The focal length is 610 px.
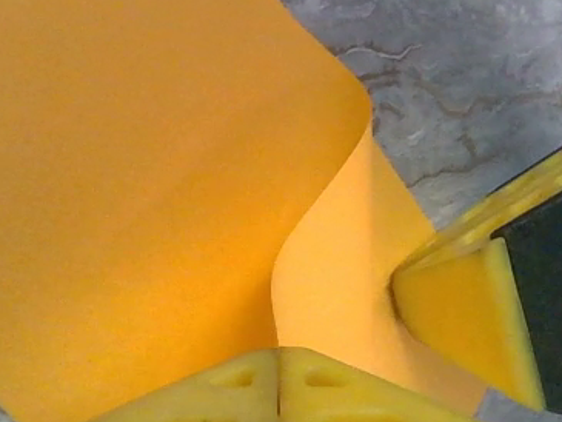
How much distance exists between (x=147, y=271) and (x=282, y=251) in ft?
0.102

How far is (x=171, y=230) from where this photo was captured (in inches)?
4.76

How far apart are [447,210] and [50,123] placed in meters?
0.106

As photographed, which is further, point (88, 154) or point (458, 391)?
point (458, 391)

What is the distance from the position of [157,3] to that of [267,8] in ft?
0.089

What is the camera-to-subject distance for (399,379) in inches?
5.84

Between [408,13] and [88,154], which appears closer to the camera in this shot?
[88,154]

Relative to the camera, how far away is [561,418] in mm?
190

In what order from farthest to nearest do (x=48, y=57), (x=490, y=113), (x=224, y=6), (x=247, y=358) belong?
(x=490, y=113)
(x=224, y=6)
(x=48, y=57)
(x=247, y=358)

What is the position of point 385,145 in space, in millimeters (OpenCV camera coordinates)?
(27, -17, 155)

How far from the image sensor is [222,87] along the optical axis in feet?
0.422

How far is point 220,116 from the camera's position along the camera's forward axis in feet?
0.420

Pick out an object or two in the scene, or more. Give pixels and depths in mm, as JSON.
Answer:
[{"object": "paper", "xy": [43, 96], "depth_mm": 108}]

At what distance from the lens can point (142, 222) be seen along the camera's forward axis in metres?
0.118

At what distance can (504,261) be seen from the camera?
11.8 centimetres

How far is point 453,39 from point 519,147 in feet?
0.133

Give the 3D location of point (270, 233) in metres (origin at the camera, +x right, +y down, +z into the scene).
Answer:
(-0.002, 0.005, 0.134)

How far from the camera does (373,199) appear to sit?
15.0 cm
